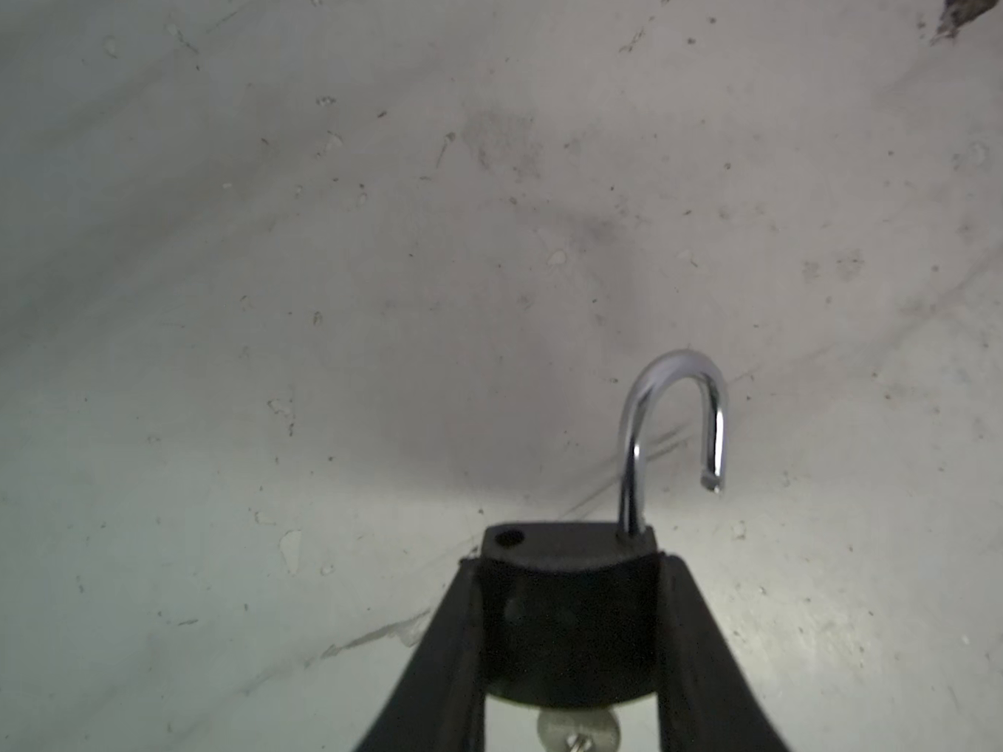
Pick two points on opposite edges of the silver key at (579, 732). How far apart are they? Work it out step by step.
True span ≈ 1.6 cm
Endpoints: (538, 732), (620, 732)
Apparent span = 620 - 538 = 82 px
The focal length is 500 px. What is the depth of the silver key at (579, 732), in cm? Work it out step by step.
Distance from the camera = focal length * true span / apparent span = 500 * 1.6 / 82 = 9.8 cm
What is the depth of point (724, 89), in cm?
13.3
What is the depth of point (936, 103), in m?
0.13
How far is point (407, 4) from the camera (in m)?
0.14
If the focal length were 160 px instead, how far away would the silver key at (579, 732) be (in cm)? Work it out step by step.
Distance from the camera = focal length * true span / apparent span = 160 * 1.6 / 82 = 3.1 cm
